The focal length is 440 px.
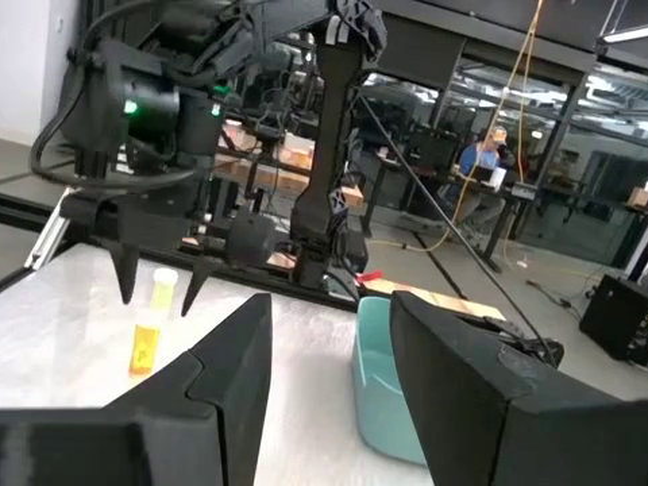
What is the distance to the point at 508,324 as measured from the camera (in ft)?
2.52

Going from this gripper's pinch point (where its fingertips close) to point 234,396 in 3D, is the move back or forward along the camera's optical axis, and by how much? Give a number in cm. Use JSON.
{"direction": "back", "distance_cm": 4.5}

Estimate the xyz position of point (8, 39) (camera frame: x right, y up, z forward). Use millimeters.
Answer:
(-2525, 1630, 3307)

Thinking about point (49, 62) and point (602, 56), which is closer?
point (49, 62)

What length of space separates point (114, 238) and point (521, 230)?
4.80 metres

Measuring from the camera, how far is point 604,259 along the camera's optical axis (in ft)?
15.57

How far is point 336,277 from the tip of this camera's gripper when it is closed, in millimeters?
615

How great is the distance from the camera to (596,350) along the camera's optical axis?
2909 mm

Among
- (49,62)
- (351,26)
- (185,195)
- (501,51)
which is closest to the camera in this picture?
(185,195)

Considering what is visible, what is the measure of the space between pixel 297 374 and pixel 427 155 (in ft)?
11.08

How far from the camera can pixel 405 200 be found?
433.9cm

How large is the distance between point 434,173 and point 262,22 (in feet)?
11.40

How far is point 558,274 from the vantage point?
4.26m

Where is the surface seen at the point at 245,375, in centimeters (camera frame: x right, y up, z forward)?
(-1.3, -2.2, 7.1)

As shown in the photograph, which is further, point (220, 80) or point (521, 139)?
point (521, 139)

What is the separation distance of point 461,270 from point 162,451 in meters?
3.83

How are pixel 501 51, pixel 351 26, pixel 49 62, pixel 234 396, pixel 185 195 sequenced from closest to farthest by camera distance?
pixel 234 396, pixel 185 195, pixel 351 26, pixel 49 62, pixel 501 51

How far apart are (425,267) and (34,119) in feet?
11.47

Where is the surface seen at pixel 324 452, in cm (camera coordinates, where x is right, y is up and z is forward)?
(0.0, -19.0, 39.9)

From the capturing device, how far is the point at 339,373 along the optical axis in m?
0.53

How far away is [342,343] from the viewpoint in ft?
1.95

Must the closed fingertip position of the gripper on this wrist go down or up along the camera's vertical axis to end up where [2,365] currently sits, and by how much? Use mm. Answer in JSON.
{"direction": "down", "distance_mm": 94}

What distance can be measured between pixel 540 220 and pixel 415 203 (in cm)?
135.2

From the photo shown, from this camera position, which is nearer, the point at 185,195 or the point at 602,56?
the point at 185,195

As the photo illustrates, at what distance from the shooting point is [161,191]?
0.32 metres

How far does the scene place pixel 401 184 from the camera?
428.6 centimetres

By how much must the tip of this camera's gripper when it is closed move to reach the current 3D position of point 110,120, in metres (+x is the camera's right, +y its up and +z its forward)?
(-0.148, 0.100, 0.175)
